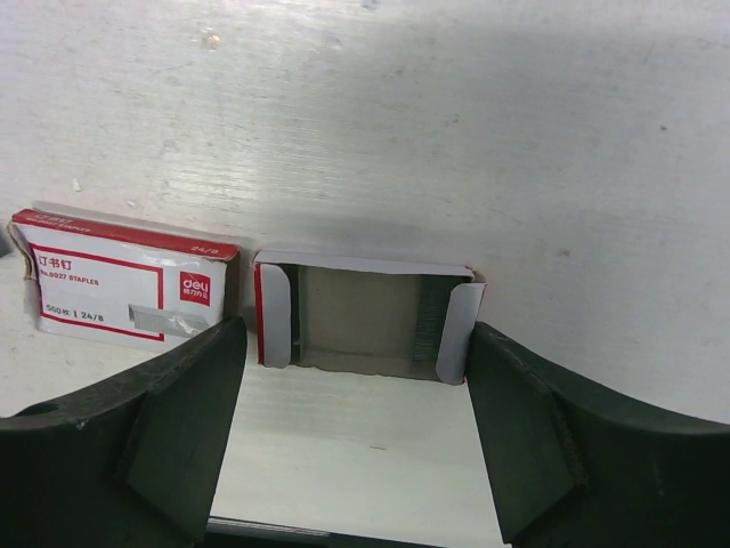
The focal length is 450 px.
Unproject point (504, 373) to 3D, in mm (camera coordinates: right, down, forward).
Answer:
(34, 24, 108)

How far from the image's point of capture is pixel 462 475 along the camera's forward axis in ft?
0.585

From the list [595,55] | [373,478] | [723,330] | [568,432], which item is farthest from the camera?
[373,478]

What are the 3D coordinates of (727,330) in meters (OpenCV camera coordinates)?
(0.117, 0.019, 0.143)

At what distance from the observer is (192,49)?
0.118 meters

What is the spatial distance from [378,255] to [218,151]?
0.056 metres

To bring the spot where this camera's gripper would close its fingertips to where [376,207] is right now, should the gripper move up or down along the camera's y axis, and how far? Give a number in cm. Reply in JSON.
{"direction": "up", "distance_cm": 3.8}

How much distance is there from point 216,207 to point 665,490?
0.410 feet

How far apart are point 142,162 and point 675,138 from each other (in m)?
0.150

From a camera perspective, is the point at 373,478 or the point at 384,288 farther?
the point at 373,478

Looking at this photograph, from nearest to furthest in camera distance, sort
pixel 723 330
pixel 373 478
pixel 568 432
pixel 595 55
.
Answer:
pixel 568 432, pixel 595 55, pixel 723 330, pixel 373 478

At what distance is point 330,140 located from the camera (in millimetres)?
126

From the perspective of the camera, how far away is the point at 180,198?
136mm

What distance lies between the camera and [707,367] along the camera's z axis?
14.9 cm

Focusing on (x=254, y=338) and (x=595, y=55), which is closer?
(x=595, y=55)

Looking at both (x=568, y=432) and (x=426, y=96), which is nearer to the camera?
(x=568, y=432)

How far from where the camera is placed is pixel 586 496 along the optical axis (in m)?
0.070

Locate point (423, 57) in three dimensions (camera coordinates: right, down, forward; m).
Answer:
(0.016, -0.056, 0.116)

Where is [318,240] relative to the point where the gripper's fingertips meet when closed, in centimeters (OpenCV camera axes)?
(-1.1, -2.9, -1.0)

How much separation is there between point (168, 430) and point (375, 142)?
0.088 meters

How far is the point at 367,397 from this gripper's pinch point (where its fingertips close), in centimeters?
3.1

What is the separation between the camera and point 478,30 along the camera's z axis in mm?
112

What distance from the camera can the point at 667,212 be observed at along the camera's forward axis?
0.421ft

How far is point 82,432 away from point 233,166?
87mm

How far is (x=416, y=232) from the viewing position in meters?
0.136

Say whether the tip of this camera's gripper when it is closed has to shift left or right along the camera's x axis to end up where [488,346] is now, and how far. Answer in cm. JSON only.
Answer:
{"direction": "right", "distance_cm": 3.7}

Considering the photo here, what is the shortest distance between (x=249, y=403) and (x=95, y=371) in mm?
59
